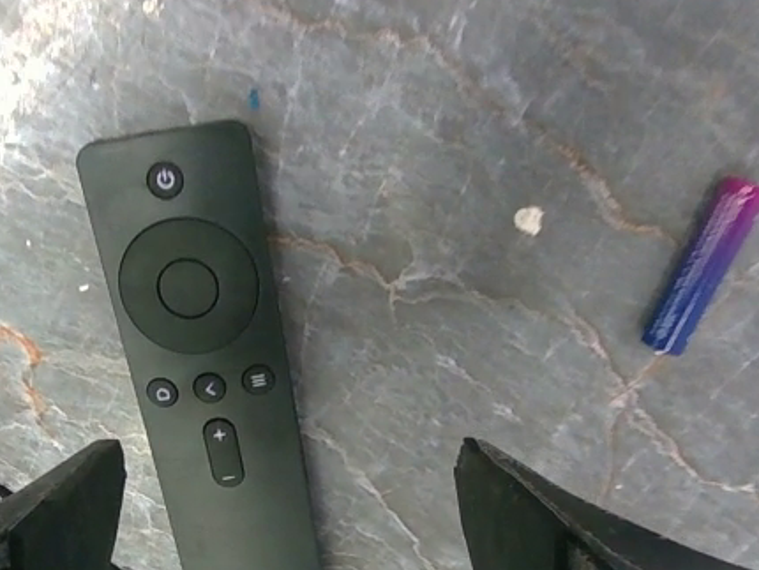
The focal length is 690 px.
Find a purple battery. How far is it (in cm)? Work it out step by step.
Location: (742, 200)
Opposite edges: (655, 350), (749, 182)
Apparent size = sqrt((749 - 655)^2 + (350 - 182)^2) = 193 px
Physical size: about 4.3 cm
Distance = focal length * physical size / apparent size = 690 * 4.3 / 193 = 15.4 cm
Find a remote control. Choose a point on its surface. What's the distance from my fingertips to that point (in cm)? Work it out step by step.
Where the fingertips would meet: at (286, 454), depth: about 14.9 cm
Remote control: at (172, 196), depth: about 15.0 cm
Ahead = object depth - fingertip depth = 15.0 - 14.9 = 0.1 cm
Right of the fingertips: about -2.5 cm
Down from the fingertips: about -5.6 cm
Distance = sqrt(ahead^2 + right^2 + down^2) = sqrt(0.1^2 + (-2.5)^2 + (-5.6)^2) = 6.1 cm
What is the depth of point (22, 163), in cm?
16.0
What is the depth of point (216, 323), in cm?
16.1
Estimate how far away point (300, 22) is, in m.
0.148
